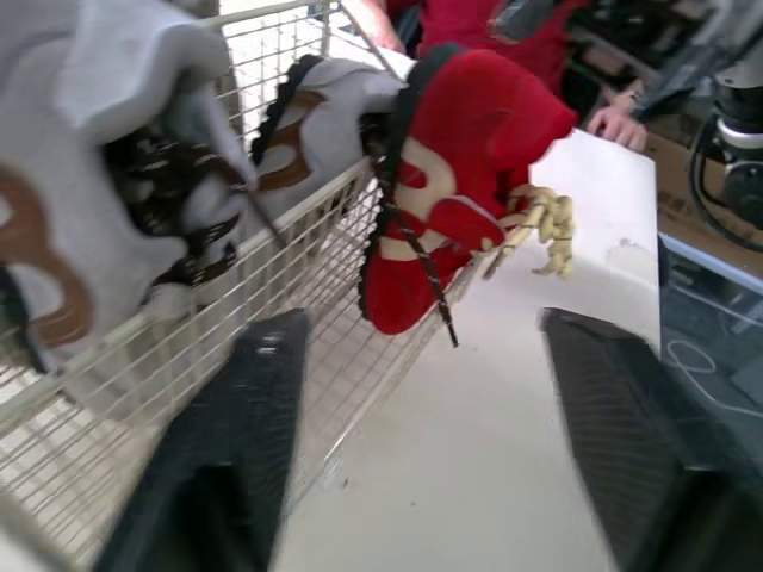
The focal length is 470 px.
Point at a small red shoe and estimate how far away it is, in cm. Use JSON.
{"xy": [472, 119], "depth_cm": 18.7}
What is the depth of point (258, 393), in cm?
6.8
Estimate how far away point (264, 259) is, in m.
0.178
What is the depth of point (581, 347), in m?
0.085
